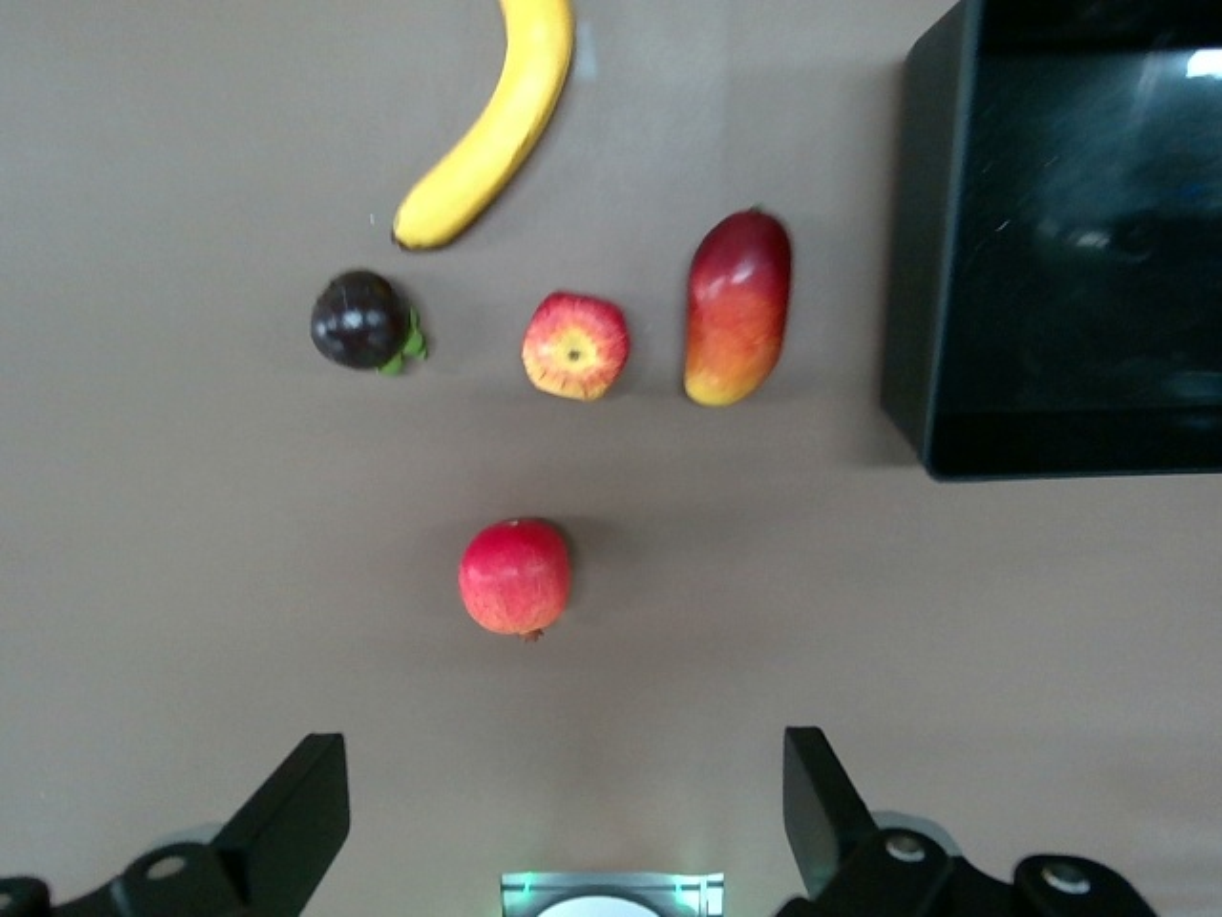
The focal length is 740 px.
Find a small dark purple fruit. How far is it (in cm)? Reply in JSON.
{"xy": [359, 319], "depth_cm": 44.4}
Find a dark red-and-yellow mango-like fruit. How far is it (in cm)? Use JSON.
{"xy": [734, 308], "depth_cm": 43.6}
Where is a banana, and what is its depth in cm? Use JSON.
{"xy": [491, 132], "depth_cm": 42.3}
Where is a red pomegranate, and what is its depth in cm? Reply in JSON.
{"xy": [514, 575], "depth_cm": 48.8}
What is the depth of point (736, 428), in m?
0.51
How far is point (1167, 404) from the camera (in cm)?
50.2
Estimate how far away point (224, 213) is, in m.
0.47
